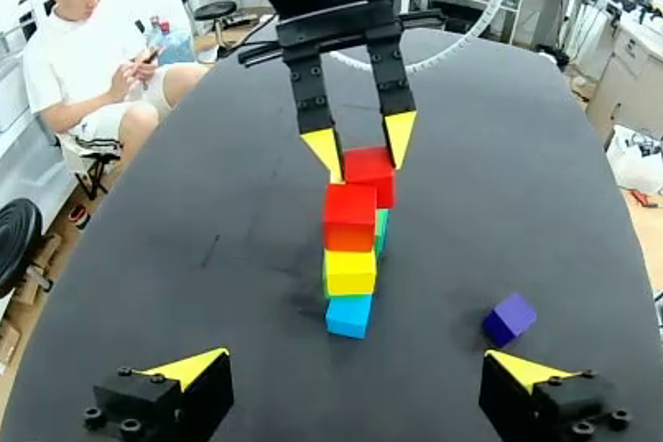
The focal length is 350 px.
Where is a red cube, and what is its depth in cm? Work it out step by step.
Pixel: (347, 204)
Endpoints: (350, 184), (350, 250)
Apparent span = 250 - 184 = 66 px
Actual span: about 4.0 cm
Distance from the camera = focal length * actual span / apparent span = 350 * 4.0 / 66 = 21.2 cm
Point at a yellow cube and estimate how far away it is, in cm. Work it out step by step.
Pixel: (347, 270)
Endpoints: (324, 272), (375, 272)
Apparent span = 375 - 324 = 51 px
Actual span: about 3.2 cm
Distance from the camera = focal length * actual span / apparent span = 350 * 3.2 / 51 = 22.0 cm
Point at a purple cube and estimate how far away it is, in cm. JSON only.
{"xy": [509, 321], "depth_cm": 25.4}
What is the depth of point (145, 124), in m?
0.876
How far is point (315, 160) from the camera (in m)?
0.399
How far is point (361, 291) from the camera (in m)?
0.229
